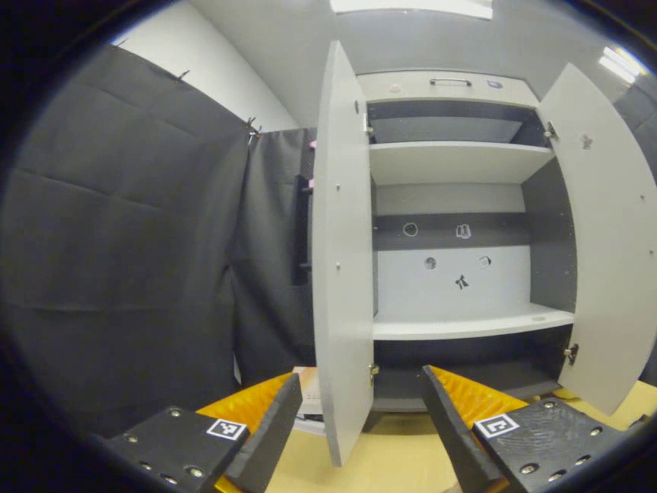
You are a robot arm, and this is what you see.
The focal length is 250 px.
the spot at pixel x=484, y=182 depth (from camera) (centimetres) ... 67.3
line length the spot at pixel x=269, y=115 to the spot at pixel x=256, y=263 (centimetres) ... 197.0
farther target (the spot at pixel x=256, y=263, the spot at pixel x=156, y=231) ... spot at pixel x=256, y=263
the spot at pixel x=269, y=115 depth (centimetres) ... 215.7
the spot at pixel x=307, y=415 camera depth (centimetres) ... 51.4
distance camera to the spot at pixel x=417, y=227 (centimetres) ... 74.8
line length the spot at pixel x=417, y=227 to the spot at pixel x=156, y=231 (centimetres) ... 92.4
